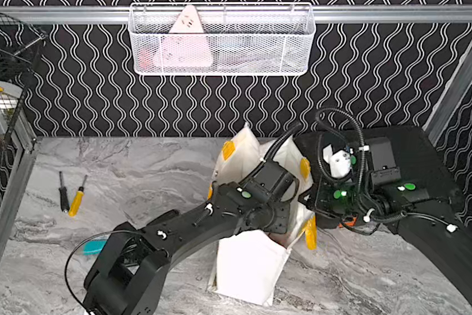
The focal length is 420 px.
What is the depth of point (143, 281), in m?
0.535
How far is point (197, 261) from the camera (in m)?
0.984
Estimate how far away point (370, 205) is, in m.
0.629
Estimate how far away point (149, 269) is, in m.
0.531
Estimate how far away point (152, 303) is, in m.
0.570
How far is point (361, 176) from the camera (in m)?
0.666
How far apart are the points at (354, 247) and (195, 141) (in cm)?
53.7
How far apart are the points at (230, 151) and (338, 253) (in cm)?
36.6
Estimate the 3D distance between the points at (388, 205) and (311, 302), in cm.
38.8
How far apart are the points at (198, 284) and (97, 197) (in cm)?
36.1
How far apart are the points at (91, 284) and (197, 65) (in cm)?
54.1
